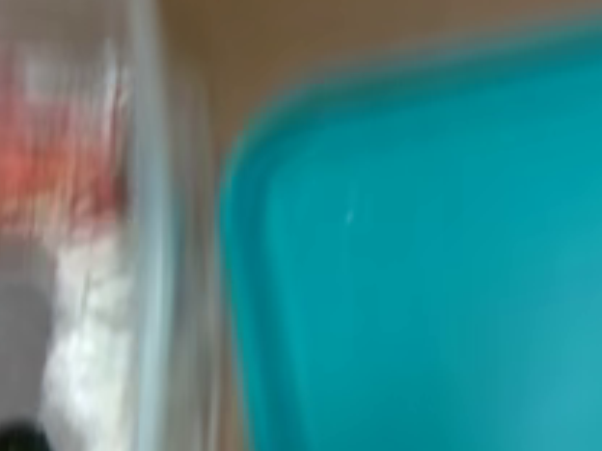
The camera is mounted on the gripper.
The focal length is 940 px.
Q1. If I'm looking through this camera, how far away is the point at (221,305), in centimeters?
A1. about 34.1 centimeters

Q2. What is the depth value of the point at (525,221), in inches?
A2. about 13.4 inches

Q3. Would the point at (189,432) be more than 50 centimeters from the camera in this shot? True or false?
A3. false

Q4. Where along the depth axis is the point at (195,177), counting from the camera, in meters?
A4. about 0.359 meters

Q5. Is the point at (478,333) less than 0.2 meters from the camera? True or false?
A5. false

